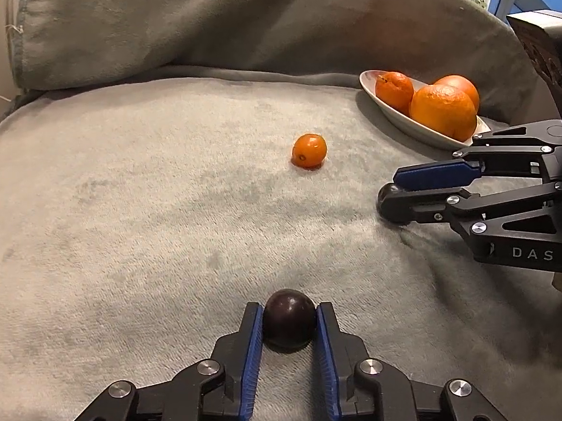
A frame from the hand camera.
Which way, right or left, should you tell someone standing behind the camera and facing the same way to turn so the floral plate seen at x=396, y=119 is straight ahead?
Answer:
right
If the wrist turned the camera toward the blanket-covered cushion seen at x=104, y=229, would it be turning right or left?
Answer:
left
To get rid of the part of the floral plate seen at x=396, y=119 with a single half-width crop, which side should I cut away, left or right?
Answer:
right
If the camera moved only as far as the dark plum seen at x=289, y=318 is away, would it still fall short of the small tangerine seen at x=309, y=151?
Answer:
yes
